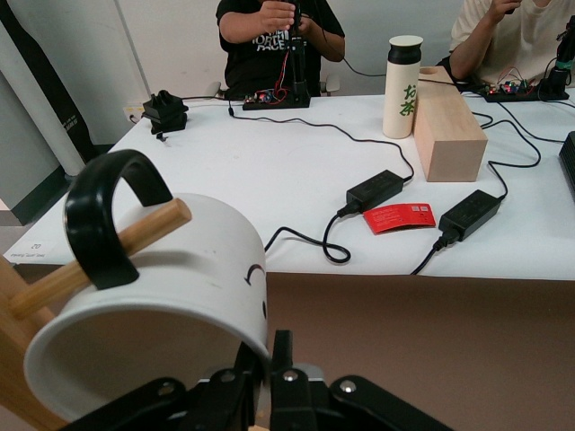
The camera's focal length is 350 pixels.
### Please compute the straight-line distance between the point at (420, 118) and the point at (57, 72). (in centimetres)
219.9

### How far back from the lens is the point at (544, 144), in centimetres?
75.1

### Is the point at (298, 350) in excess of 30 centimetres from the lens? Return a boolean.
true

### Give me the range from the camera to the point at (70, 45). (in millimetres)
1915

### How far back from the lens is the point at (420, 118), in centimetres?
73.6

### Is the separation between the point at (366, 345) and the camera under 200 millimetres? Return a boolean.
false

